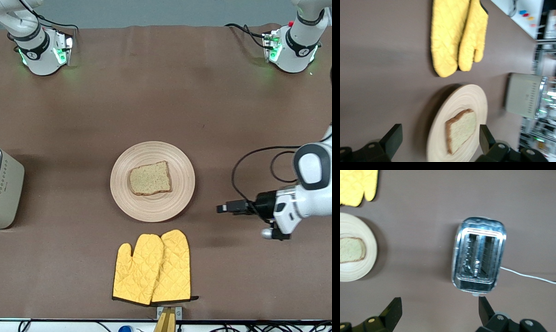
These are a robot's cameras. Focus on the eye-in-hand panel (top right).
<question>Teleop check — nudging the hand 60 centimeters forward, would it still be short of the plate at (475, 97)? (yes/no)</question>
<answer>No.</answer>
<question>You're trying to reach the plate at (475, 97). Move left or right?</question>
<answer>Right.</answer>
